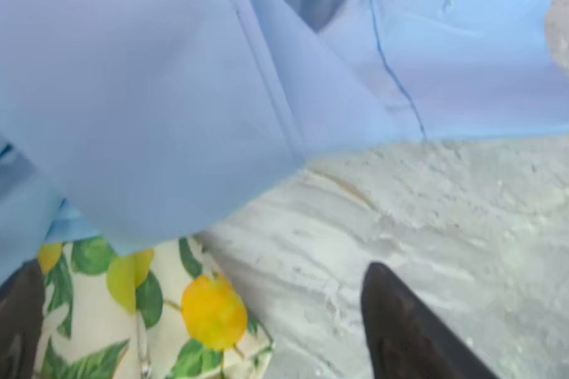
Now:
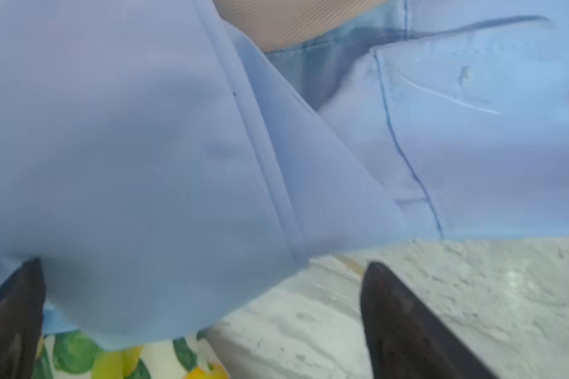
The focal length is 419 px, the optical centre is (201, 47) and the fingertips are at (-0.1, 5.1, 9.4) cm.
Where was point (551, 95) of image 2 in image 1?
[524, 19]
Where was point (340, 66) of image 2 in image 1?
out of view
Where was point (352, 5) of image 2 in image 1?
out of view
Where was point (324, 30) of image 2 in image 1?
out of view
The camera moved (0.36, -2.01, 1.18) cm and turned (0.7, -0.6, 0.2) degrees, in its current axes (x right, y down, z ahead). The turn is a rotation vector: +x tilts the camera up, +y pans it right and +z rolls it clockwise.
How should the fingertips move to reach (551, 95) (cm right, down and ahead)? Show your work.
Match in image 1: (524, 19)
Lens distortion: small
Without the rotation = (524, 19) rotated by (-0.7, 0.6, -0.2) degrees = (531, 23)
Parallax in y = 23 − 95 = -72 px
Pixels from centre = 23 − 47 = -24 px
Depth = (focal length × move down − pixels from centre × move ahead) / parallax = (419 × (-2.01) − (-24) × 1.18) / (-72) = (-842.19 − (-28.32)) / (-72) = -813.87 / (-72) = 11.3 cm
Right of the camera = (x − centre x) × depth / focal length = (551 − 201) × 11.3 / 419 = 9.4 cm
Down from the camera = (y − centre y) × depth / focal length = (95 − 47) × 11.3 / 419 = 1.3 cm
Offset = (right, down, depth) − fingertips = (9.4, 1.3, 11.3) − (-0.1, 5.1, 9.4) = (9.5, -3.8, 1.9) cm
Is that point where the fingertips would close? no
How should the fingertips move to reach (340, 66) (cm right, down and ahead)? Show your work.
Match in image 1: out of view, so can't triangulate
Depth by eye ≈ 13.7 cm
Right of the camera = (x − centre x) × depth / focal length = (340 − 201) × 13.7 / 419 = 4.5 cm
Down from the camera = (y − centre y) × depth / focal length = (66 − 47) × 13.7 / 419 = 0.6 cm
Offset = (right, down, depth) − fingertips = (4.5, 0.6, 13.7) − (-0.1, 5.1, 9.4) = (4.6, -4.5, 4.3) cm
Is that point where the fingertips would close? no
